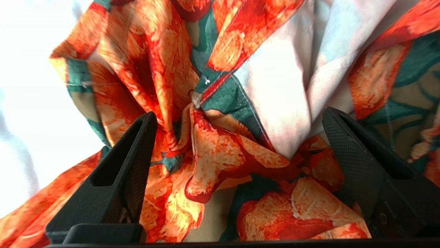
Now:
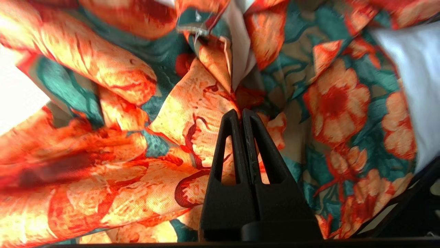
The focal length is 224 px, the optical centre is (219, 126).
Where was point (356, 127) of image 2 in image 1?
out of view
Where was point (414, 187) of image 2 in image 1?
out of view
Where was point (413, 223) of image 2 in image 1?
out of view
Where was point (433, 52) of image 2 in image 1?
out of view
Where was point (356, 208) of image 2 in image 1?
out of view
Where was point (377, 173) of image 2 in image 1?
out of view
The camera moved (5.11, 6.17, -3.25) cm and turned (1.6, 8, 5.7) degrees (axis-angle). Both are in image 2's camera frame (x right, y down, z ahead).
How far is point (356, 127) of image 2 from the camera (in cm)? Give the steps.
In image 1: out of view, so can't triangulate
Depth by eye ~ 27.4 cm
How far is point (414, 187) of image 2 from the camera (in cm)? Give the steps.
In image 1: out of view, so can't triangulate
Depth by eye ~ 30.5 cm
